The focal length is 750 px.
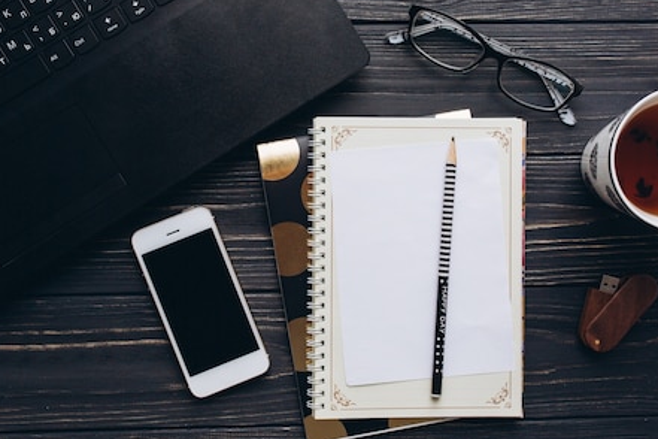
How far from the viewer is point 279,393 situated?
63 centimetres

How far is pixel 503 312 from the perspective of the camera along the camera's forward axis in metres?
0.63

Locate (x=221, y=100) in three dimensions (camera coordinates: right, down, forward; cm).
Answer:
(-8, -9, 59)

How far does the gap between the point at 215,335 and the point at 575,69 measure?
38cm

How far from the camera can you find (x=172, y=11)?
58 cm

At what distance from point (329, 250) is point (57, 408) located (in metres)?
0.26

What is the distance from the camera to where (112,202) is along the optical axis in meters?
0.59

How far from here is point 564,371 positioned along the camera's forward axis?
25.2 inches

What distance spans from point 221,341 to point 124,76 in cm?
23

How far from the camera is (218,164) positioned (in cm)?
63

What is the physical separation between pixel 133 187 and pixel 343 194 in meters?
0.17

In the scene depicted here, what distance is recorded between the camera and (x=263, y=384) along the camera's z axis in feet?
2.08

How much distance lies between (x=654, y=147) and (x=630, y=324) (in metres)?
0.15

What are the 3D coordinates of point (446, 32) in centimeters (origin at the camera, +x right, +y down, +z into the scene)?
(10, -16, 64)

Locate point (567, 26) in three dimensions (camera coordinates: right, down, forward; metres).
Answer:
(0.21, -0.17, 0.65)

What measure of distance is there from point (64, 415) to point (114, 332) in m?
0.08

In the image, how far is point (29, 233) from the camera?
58 centimetres

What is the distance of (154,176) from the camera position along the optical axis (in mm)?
590
